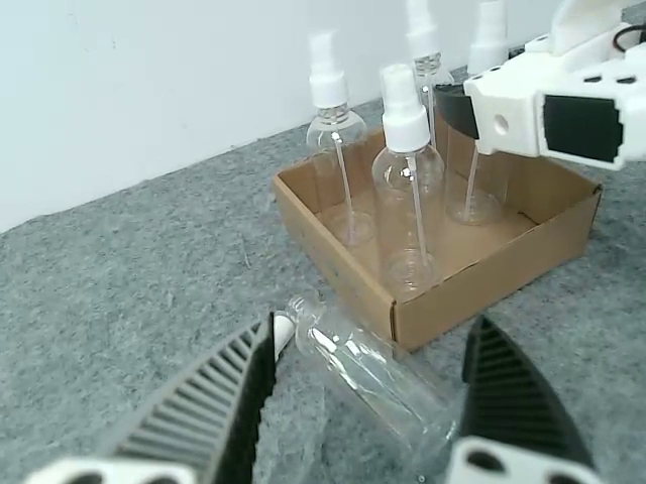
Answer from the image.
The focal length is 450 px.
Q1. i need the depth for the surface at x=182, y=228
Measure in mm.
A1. around 387 millimeters

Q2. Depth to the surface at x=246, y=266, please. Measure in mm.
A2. around 340 millimeters

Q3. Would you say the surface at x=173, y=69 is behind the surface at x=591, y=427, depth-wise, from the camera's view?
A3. yes

